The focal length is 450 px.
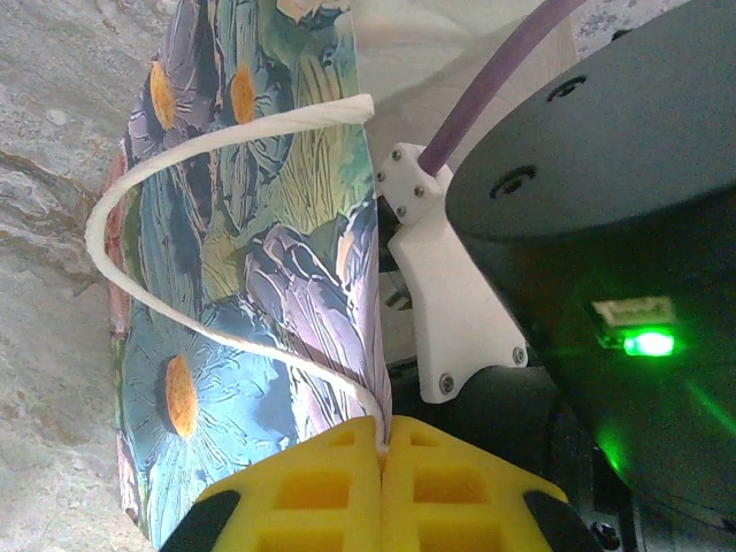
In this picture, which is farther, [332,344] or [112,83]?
[112,83]

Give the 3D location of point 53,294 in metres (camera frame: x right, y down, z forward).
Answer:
(-0.195, 0.011, 0.271)

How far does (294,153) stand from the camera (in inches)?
4.21

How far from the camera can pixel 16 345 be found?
0.843 ft

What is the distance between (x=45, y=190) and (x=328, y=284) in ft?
0.877

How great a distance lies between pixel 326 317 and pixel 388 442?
3.5cm

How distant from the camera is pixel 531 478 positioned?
66 millimetres

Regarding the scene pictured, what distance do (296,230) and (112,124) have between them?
272 mm

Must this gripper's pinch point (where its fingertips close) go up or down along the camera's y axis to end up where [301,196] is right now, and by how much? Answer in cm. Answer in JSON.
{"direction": "up", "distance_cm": 5.4}

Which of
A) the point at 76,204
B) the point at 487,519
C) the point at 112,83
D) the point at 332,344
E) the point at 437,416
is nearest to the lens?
the point at 487,519

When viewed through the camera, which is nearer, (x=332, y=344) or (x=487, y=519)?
(x=487, y=519)

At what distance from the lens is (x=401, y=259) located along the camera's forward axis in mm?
138

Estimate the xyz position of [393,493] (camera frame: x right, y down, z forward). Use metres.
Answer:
(0.003, 0.030, 0.063)

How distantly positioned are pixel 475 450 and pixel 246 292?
0.084 m

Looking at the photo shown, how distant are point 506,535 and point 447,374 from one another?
8.0 cm

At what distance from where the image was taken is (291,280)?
114mm

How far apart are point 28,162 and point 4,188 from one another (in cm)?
2.1

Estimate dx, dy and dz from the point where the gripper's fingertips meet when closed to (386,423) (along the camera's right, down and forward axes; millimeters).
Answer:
(1, -7, -7)

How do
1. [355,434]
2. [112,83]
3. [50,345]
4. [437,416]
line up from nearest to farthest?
[355,434]
[437,416]
[50,345]
[112,83]

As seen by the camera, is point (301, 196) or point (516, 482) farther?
point (301, 196)

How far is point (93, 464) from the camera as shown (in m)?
0.270

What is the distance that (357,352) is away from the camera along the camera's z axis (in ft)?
0.318

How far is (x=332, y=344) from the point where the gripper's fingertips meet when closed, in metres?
0.025

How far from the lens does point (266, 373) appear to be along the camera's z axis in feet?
0.435

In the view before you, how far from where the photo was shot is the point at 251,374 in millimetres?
139

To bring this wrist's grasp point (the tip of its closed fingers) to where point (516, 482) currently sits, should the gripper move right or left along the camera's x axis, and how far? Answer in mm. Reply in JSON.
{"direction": "right", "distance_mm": 19}

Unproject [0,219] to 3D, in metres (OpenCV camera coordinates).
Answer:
(-0.219, -0.034, 0.262)
